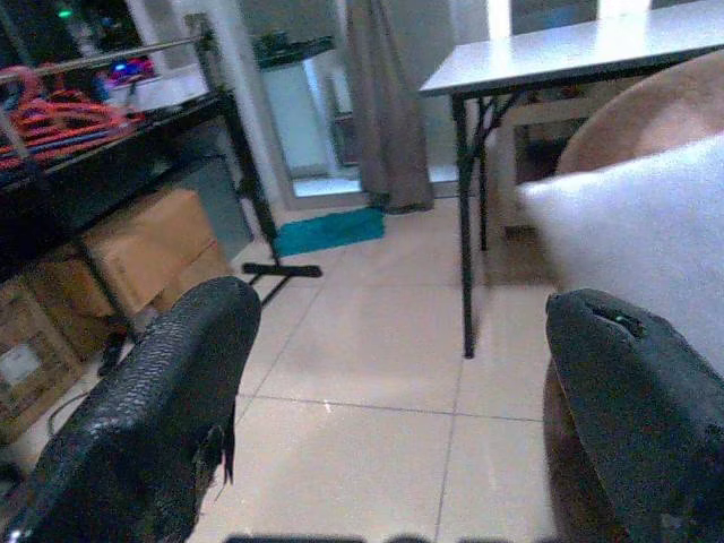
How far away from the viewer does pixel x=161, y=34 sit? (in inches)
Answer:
56.2 inches
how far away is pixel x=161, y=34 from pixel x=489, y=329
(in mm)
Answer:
1348 millimetres
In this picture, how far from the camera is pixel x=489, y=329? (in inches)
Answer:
51.1 inches
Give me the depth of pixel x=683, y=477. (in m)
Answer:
0.062 metres
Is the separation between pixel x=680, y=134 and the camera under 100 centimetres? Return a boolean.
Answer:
true
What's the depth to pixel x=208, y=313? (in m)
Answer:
0.075 metres
